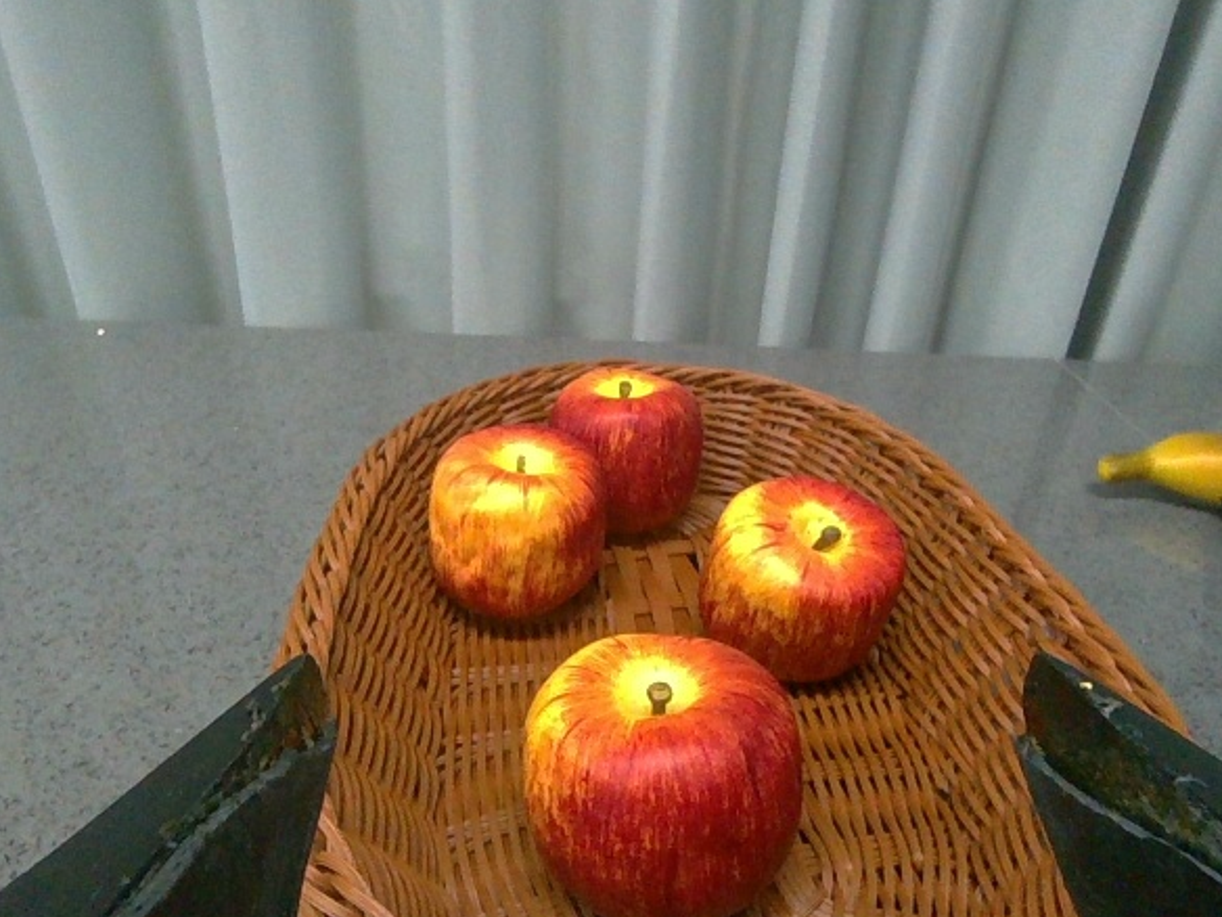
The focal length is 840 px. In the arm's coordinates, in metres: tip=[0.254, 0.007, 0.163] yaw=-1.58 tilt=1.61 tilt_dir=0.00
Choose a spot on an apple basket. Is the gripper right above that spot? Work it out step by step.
Apple basket: pixel (917, 876)
Where the gripper would land: below the image
Gap right in the image ≈ 0.089 m
Gap up in the image ≈ 0.076 m
Image right, in the arm's axes = (cos(yaw), sin(yaw)) = (cos(-1.58), sin(-1.58)) = (-0.009, -1.000)
Image up, in the arm's axes = (-sin(yaw), cos(yaw)) = (1.000, -0.009)
Move = gap right × image right + gap up × image up = 0.089 × (-0.009, -1.000) + 0.076 × (1.000, -0.009) = (0.075, -0.090) m
New position = tip + move = (0.254, 0.007) + (0.075, -0.090) = (0.329, -0.083) m
Length of the move = √(0.075² + (-0.090)²) = 0.117 m
Lined up (within 0.02 m)? 0.117 ≥ 0.02, so no
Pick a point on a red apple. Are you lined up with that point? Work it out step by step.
Red apple: pixel (639, 417)
Where the gripper would land: below the image
Gap right in the image ≈ 0.015 m
Gap up in the image ≈ 0.238 m
Image right, in the arm's axes = (cos(yaw), sin(yaw)) = (cos(-1.58), sin(-1.58)) = (-0.009, -1.000)
Image up, in the arm's axes = (-sin(yaw), cos(yaw)) = (1.000, -0.009)
Move = gap right × image right + gap up × image up = 0.015 × (-0.009, -1.000) + 0.238 × (1.000, -0.009) = (0.238, -0.017) m
New position = tip + move = (0.254, 0.007) + (0.238, -0.017) = (0.492, -0.010) m
Length of the move = √(0.238² + (-0.017)²) = 0.239 m
Lined up (within 0.02 m)? 0.239 ≥ 0.02, so no
